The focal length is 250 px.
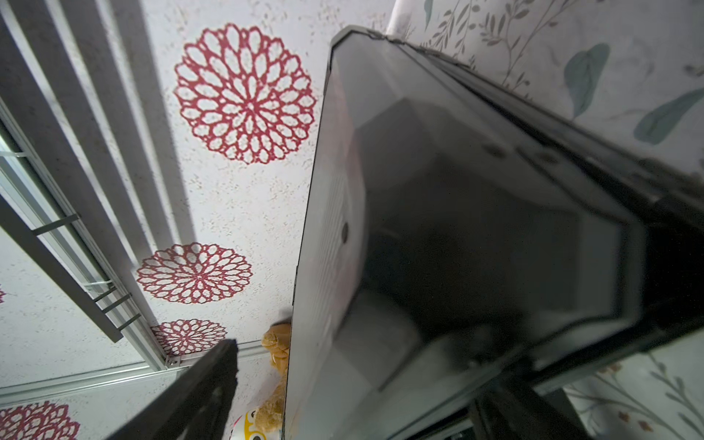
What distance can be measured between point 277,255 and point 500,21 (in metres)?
0.506

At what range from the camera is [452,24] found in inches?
8.26

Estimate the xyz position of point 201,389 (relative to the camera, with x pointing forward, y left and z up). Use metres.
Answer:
(0.075, 0.045, -0.050)

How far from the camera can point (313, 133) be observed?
1.240ft

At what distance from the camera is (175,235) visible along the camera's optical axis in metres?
0.437

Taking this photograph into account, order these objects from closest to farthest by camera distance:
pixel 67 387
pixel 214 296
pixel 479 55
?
pixel 479 55 → pixel 214 296 → pixel 67 387

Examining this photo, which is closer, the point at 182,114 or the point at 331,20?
the point at 331,20

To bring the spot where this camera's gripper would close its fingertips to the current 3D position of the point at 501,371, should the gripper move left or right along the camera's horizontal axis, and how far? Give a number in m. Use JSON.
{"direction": "right", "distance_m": 0.044}

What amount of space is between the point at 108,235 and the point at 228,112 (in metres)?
0.288

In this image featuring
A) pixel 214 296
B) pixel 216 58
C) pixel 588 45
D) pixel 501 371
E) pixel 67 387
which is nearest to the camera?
pixel 501 371

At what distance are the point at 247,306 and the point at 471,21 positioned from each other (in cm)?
69.6

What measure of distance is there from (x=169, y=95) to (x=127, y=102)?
0.153 feet

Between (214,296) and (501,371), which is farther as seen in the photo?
(214,296)

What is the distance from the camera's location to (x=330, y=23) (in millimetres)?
289

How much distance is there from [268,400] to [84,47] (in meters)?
0.610

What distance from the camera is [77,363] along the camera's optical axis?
24.34 inches

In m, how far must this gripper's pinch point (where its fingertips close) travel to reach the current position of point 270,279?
0.551

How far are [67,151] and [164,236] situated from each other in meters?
0.169

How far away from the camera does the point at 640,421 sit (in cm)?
11.0

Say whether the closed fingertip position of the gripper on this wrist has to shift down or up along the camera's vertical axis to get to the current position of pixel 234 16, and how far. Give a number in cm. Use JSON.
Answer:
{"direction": "up", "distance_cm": 24.9}

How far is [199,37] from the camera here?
0.267 m

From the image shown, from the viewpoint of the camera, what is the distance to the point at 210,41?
271mm

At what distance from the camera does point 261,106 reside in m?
0.333

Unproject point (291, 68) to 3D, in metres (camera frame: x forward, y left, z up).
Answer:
(0.311, 0.072, 0.173)

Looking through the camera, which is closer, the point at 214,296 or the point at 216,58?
the point at 216,58

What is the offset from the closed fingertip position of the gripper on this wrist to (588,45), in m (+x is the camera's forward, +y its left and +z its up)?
(0.030, -0.121, 0.131)

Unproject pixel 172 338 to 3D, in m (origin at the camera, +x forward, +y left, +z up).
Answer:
(0.663, 0.477, -0.311)
